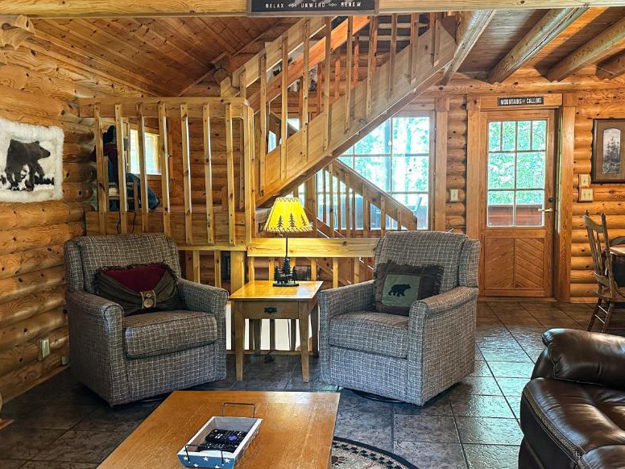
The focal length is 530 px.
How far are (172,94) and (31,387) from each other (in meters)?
3.57

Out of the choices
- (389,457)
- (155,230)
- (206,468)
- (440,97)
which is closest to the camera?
(206,468)

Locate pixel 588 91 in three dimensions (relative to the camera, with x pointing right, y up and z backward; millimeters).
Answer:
(3032, 1572, -5628)

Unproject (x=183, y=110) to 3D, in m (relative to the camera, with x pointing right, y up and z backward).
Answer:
(-0.95, 0.91, -3.94)

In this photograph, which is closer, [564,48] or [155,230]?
[155,230]

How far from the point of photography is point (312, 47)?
5.35m

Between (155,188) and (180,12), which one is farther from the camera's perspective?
(155,188)

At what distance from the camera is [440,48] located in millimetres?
4381

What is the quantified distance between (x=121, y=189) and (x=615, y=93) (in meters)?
5.17

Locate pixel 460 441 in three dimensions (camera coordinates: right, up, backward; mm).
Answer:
(748, -1044, -2610)

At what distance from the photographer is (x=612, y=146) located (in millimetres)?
5651

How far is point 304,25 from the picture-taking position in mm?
4735

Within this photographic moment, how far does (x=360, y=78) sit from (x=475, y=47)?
5.03 feet

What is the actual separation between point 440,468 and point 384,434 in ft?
1.33

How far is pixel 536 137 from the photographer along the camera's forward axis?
231 inches

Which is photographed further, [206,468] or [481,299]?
[481,299]

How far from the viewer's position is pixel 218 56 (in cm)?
592

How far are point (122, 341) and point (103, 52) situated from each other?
2.47 meters

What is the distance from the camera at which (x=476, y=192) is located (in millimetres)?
5907

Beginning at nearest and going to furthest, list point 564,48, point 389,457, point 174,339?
1. point 389,457
2. point 174,339
3. point 564,48

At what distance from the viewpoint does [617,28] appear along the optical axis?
3970 millimetres

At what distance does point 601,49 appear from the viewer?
172 inches

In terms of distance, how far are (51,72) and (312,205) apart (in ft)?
10.1
